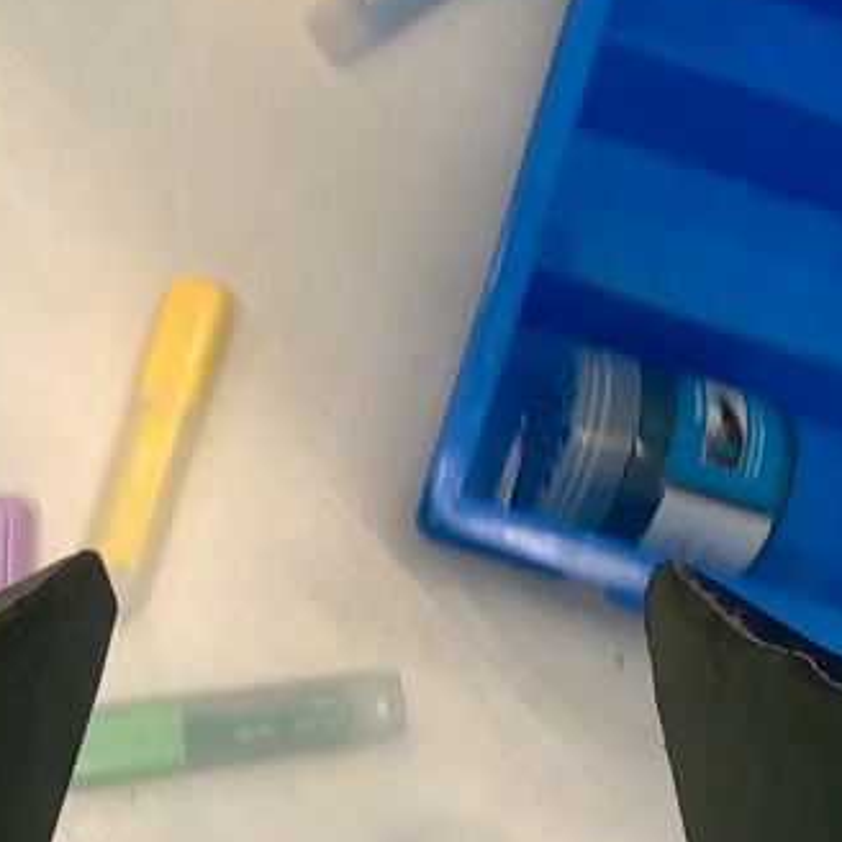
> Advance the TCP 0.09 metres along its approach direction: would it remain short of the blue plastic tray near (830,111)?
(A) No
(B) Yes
B
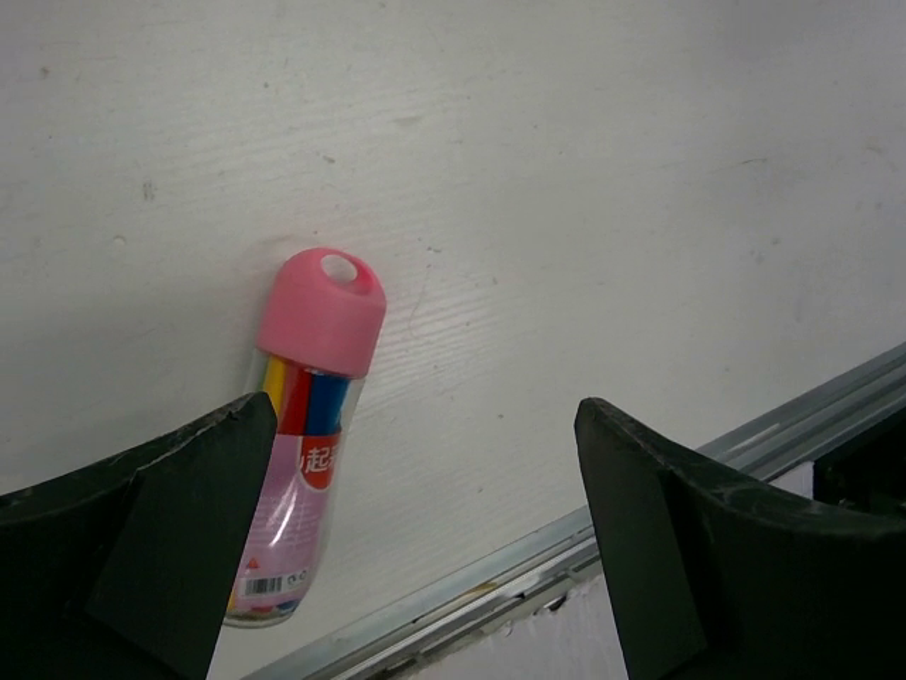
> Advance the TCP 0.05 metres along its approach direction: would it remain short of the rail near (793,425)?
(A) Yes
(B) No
A
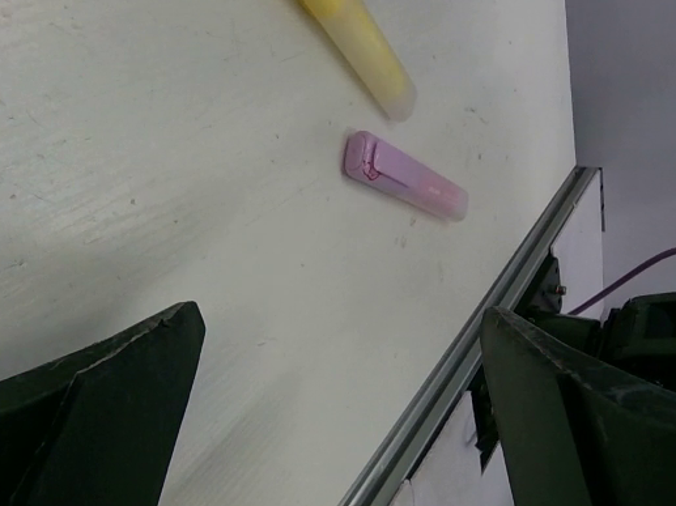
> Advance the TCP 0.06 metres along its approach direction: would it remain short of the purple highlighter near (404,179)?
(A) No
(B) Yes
B
